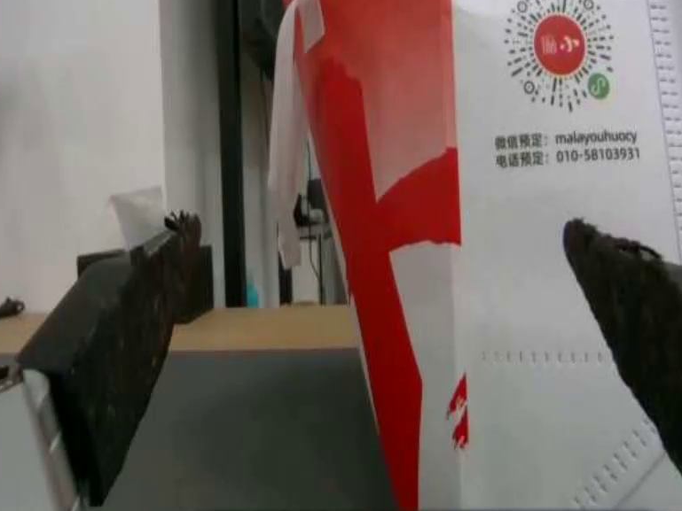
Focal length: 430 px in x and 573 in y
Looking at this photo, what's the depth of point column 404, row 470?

218 millimeters

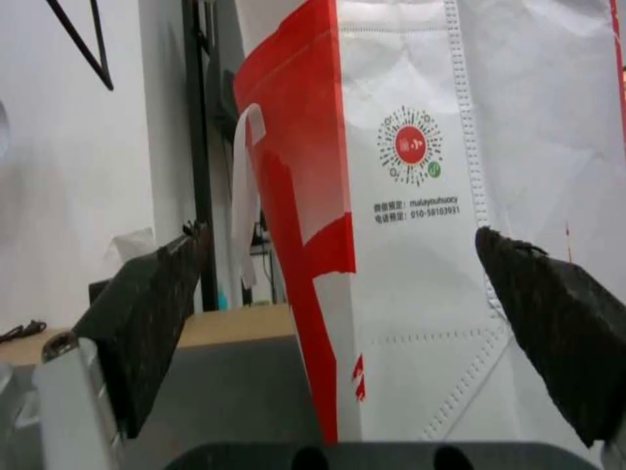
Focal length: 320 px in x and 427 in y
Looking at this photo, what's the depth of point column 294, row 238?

259 millimeters

